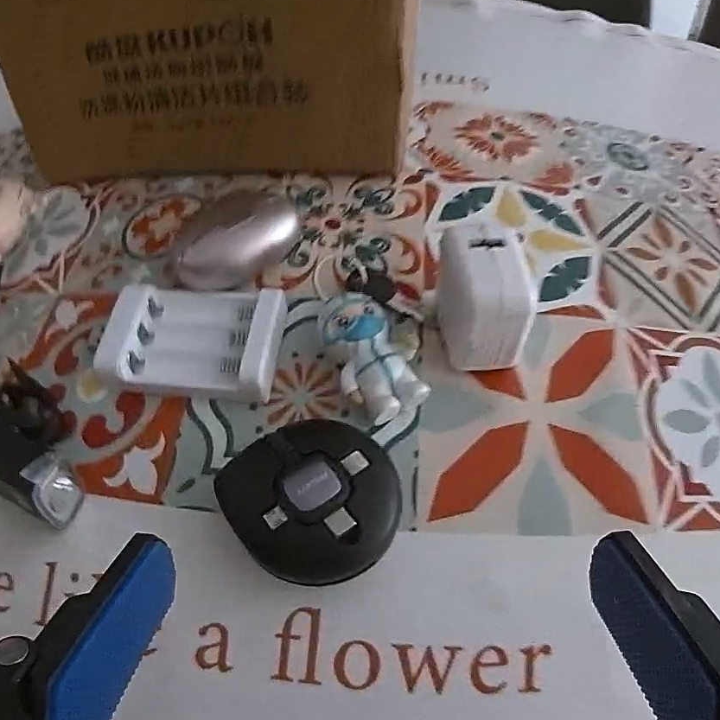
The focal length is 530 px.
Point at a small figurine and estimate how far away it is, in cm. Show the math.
Position in the image: (378, 376)
Edges: (331, 298), (399, 412)
Size in pixels = √((399 − 331)² + (412 − 298)²) = 133 px
Real size ≈ 4.9 cm
Depth = focal length × real size ÷ size in pixels = 530 × 4.9 ÷ 133 = 19.5 cm
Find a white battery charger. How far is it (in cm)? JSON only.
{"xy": [488, 295], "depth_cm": 17.5}
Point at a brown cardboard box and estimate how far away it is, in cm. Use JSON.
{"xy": [233, 33], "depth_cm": 20.0}
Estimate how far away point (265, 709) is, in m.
0.145
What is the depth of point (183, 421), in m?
0.198
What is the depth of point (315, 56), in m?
0.211
